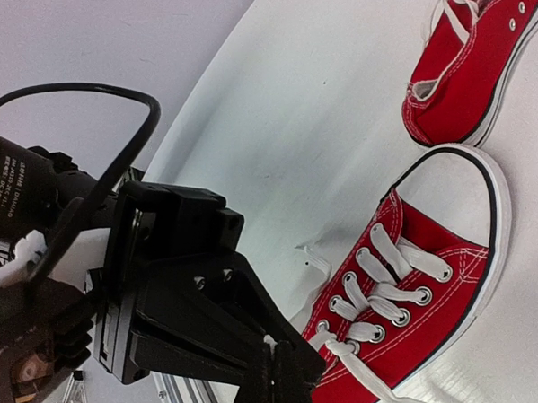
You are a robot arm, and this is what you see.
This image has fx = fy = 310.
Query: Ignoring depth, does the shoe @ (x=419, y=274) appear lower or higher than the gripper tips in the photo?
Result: higher
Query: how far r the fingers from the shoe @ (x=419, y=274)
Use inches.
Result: 3.6
